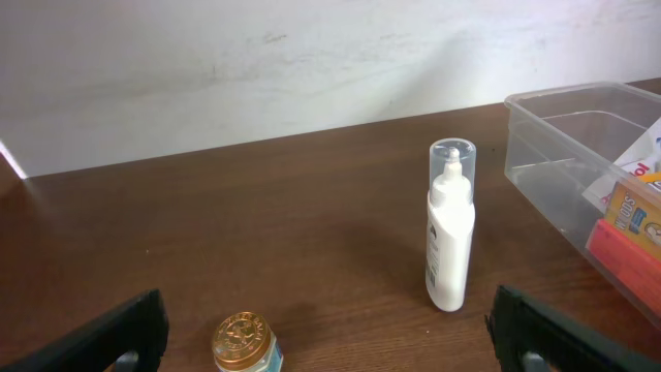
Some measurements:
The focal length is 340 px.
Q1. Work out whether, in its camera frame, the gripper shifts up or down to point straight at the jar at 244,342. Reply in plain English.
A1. Down.

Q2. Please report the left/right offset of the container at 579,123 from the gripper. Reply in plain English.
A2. Should be 30.0 cm right.

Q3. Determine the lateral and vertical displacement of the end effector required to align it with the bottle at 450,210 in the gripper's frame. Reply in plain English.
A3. You'd move 8.1 cm right and 4.1 cm down.

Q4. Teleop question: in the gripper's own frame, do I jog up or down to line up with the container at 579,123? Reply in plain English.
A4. It's down.

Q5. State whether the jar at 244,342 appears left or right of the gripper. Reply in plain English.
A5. I'd say left.

